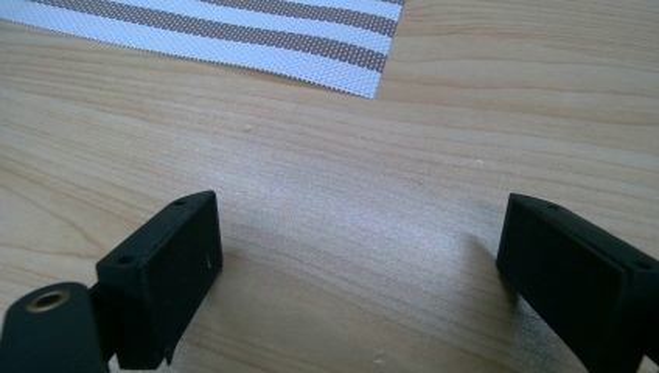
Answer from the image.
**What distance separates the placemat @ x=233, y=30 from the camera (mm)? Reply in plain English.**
Looks like 151 mm.

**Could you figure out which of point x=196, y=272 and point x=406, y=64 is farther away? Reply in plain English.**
Point x=406, y=64, it's more distant.

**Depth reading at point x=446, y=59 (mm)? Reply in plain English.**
Around 143 mm.

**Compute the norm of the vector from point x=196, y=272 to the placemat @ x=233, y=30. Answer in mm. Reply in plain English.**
My estimate is 118 mm.

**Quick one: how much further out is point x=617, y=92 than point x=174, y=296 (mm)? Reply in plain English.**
About 68 mm.

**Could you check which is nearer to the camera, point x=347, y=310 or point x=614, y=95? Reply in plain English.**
point x=347, y=310

